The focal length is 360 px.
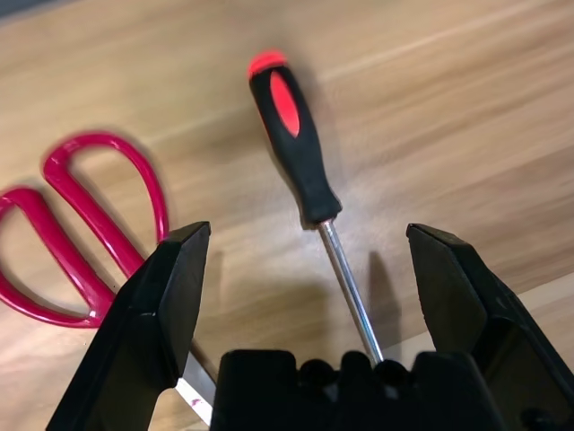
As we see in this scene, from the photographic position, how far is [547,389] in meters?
0.065

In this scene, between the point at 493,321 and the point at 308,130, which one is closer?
the point at 493,321

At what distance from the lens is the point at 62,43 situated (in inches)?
7.74

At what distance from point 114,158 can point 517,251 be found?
0.205 m

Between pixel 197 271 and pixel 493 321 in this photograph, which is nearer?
pixel 493 321

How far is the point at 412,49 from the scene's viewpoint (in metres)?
0.185

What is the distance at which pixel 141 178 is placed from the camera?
0.182 meters

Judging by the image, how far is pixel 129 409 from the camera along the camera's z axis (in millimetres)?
73

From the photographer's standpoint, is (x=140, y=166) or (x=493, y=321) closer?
(x=493, y=321)

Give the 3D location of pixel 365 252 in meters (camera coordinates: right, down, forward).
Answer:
(0.038, 0.017, 0.169)

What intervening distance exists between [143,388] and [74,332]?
11.6 cm

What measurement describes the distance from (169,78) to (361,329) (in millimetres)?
162

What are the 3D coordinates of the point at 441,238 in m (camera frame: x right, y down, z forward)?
(0.046, 0.006, 0.104)

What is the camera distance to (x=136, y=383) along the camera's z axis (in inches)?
2.99

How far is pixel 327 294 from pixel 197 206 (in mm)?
77

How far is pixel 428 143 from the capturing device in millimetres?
176

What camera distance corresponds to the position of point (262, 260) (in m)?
0.171

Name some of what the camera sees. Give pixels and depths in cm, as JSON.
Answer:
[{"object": "screwdriver", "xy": [300, 152], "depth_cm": 16.2}]
